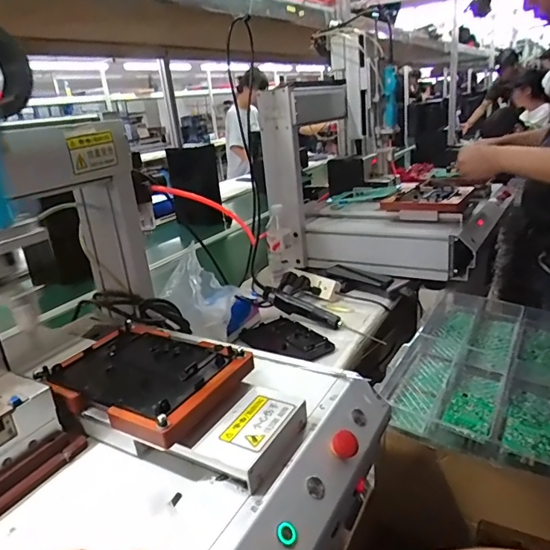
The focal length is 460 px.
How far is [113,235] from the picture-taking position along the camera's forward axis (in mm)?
771

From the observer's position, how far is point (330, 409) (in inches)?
21.56

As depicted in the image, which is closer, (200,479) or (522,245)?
(200,479)

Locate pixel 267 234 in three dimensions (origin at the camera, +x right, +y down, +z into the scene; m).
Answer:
(-0.018, -0.106, 1.204)

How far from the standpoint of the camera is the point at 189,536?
403 mm

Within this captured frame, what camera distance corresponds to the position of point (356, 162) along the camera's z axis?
1364 millimetres

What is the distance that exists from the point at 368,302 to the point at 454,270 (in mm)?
213

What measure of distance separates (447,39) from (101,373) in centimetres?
258.4

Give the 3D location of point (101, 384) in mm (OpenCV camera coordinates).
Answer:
(-196, 124, 523)

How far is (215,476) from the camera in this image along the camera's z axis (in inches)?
18.34

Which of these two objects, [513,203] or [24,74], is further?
[513,203]

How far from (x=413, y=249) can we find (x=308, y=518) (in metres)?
0.795

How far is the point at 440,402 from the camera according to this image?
74.9cm

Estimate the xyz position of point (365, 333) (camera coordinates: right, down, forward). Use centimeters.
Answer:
(19.5, 12.6, 99.8)

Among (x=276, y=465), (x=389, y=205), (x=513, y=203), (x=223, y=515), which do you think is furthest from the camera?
(x=513, y=203)

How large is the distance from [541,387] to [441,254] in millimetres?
395

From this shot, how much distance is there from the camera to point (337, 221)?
1326mm

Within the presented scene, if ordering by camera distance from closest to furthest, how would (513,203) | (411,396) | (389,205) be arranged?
(411,396), (389,205), (513,203)

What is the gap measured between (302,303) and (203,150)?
1.124 metres

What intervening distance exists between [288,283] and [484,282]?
0.863 meters

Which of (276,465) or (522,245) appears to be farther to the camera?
(522,245)

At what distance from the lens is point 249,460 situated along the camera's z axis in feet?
1.456

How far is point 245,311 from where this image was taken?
3.337 feet
